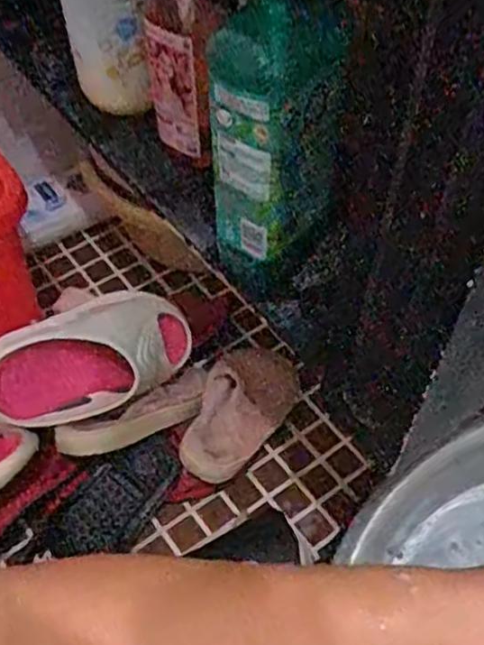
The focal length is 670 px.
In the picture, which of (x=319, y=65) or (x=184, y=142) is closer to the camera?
(x=319, y=65)

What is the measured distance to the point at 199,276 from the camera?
3.562 ft

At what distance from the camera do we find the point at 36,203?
1.035 meters

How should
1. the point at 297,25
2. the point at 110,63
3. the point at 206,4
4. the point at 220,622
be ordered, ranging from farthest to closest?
the point at 110,63 → the point at 206,4 → the point at 297,25 → the point at 220,622

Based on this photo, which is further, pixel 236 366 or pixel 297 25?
pixel 236 366

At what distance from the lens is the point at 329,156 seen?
514 millimetres

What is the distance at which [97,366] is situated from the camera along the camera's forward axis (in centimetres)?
74.4

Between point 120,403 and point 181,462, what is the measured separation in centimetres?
10.4

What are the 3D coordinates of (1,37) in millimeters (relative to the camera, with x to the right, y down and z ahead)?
(-235, -276, 685)

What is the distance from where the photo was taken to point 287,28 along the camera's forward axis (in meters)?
0.404

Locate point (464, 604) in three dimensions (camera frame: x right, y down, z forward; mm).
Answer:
(94, 120, 274)

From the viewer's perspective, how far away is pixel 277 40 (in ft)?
1.346

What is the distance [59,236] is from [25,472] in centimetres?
46.3

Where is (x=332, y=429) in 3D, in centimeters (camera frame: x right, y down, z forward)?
(11.8, 14.2, 86.6)

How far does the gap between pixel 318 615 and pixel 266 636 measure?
0.024 metres

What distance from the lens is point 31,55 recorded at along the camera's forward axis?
2.422ft

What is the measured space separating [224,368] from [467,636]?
0.605 m

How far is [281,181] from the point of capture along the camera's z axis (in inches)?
19.54

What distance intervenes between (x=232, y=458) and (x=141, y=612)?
20.32 inches

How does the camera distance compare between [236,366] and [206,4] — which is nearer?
[206,4]

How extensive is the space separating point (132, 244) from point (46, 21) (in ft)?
1.417

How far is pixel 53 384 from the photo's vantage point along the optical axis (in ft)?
2.370

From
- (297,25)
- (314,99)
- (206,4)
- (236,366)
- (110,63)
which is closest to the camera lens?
(297,25)
